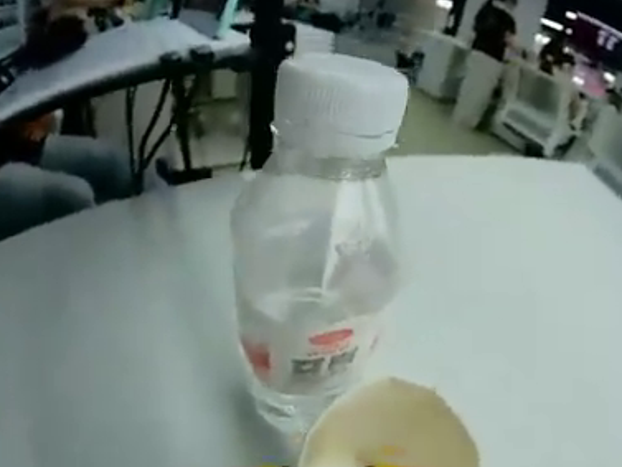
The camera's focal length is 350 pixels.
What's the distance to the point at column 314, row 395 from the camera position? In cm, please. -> 13.1 centimetres
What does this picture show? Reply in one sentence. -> A clear plastic bottle with a white cap stands on a white table, with a cream-coloured object in front of it and a blurry indoor room with people behind.
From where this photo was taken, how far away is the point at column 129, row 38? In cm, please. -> 34.6 centimetres
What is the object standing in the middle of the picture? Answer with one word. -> Bottle
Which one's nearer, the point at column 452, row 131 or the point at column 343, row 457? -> The point at column 343, row 457
